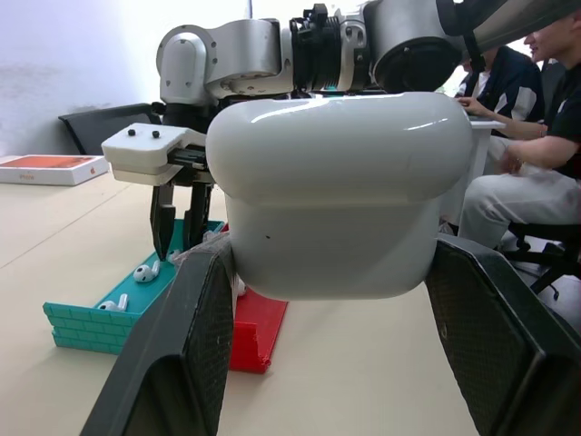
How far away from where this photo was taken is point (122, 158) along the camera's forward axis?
0.819ft

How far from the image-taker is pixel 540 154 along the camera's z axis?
1004 millimetres

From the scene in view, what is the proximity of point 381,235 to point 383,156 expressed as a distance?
0.021m

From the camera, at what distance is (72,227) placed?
461 mm

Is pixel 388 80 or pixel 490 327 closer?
pixel 490 327

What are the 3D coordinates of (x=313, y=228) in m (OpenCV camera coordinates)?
(0.006, 0.002, 0.084)

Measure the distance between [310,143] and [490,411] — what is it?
0.201 ft

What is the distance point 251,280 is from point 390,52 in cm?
25.9

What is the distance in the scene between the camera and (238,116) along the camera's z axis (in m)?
0.073

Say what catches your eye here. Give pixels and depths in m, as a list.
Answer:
- case (339, 194): 0.075 m

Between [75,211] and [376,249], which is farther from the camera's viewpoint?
[75,211]

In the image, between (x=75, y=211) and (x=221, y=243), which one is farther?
(x=75, y=211)

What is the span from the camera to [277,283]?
9.2 cm

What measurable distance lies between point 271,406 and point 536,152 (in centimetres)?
112.7

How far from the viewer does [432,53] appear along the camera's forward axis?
0.278m

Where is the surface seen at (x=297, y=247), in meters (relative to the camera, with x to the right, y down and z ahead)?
(0.002, 0.006, 0.086)

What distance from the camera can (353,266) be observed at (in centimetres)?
8.7

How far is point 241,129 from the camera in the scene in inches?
2.83
